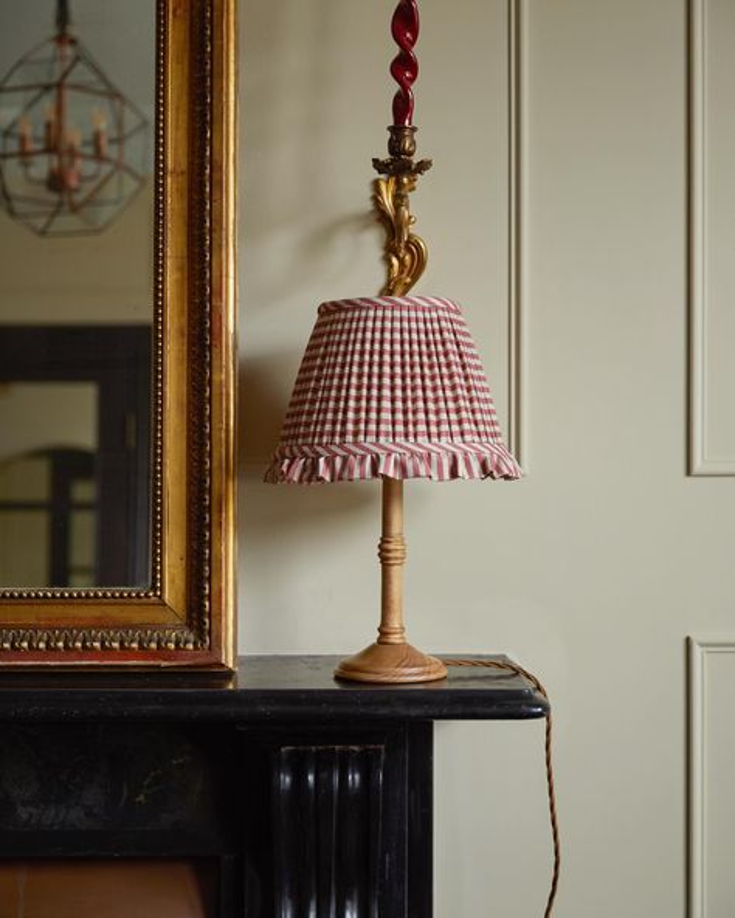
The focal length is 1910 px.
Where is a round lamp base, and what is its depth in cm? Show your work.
Position in the image: (391, 666)
Edges: (338, 666), (445, 667)
Size in pixels = √((445 - 338)² + (667 - 666)²) = 107 px
Physical size ≈ 11.1 cm
Distance = focal length × physical size / size in pixels = 1910 × 11.1 / 107 = 198.1 cm
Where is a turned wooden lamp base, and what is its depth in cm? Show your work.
Position in the image: (391, 613)
Edges: (391, 683), (393, 478)
Size in pixels = √((393 - 391)² + (683 - 478)²) = 205 px
Physical size ≈ 21.5 cm
Distance = focal length × physical size / size in pixels = 1910 × 21.5 / 205 = 200.3 cm
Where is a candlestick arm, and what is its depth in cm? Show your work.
Position in the image: (400, 211)
Edges: (399, 126), (402, 295)
Size in pixels = √((402 - 399)² + (295 - 126)²) = 169 px
Physical size ≈ 19.3 cm
Distance = focal length × physical size / size in pixels = 1910 × 19.3 / 169 = 218.1 cm
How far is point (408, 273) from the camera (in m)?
2.185
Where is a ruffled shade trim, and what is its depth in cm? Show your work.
Position in the image: (389, 464)
Edges: (269, 467), (514, 461)
Size in pixels = √((514 - 269)² + (467 - 461)²) = 245 px
Physical size ≈ 24.6 cm
Distance = focal length × physical size / size in pixels = 1910 × 24.6 / 245 = 191.8 cm
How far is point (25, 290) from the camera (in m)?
2.102
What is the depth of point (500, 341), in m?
2.201
